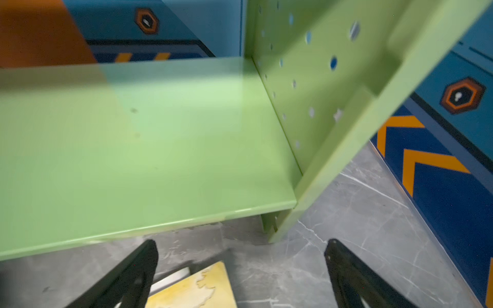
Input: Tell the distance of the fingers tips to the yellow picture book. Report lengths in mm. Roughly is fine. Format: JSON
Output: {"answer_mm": 127}
